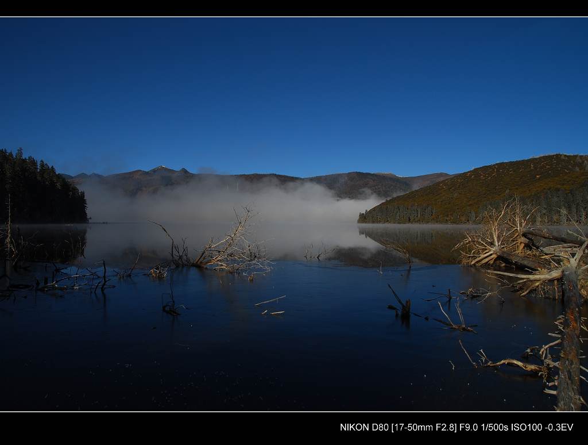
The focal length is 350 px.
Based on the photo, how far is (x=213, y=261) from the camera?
22.6 m

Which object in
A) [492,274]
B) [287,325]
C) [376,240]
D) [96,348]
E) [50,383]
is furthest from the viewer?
[376,240]

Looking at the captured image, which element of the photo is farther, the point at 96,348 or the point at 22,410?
the point at 96,348

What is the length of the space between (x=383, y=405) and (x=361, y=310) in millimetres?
6540

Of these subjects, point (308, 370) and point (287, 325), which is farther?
point (287, 325)

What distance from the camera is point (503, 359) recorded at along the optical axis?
826 cm

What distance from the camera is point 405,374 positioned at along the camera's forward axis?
7703 millimetres

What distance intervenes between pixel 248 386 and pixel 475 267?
72.5 feet

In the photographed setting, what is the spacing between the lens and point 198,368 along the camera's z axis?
7.85 m

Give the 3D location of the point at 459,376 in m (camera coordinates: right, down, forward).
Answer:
(3.63, 3.38, 7.61)

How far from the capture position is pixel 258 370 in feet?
25.6

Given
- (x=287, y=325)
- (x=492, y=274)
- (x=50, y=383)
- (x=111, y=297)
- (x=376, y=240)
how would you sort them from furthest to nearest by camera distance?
(x=376, y=240)
(x=492, y=274)
(x=111, y=297)
(x=287, y=325)
(x=50, y=383)

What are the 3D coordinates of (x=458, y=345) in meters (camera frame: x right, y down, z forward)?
(4.48, 3.35, 9.46)

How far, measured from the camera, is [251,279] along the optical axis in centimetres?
1903

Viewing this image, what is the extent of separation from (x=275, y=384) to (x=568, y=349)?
511cm

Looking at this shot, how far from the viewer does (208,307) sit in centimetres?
1331

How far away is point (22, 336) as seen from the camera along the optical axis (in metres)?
9.84

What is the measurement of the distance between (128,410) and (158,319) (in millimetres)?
5654

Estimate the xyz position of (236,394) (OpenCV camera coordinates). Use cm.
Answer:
(-112, 334, 677)

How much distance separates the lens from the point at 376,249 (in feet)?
119

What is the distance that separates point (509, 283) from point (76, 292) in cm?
1982

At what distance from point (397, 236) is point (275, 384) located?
57203 mm
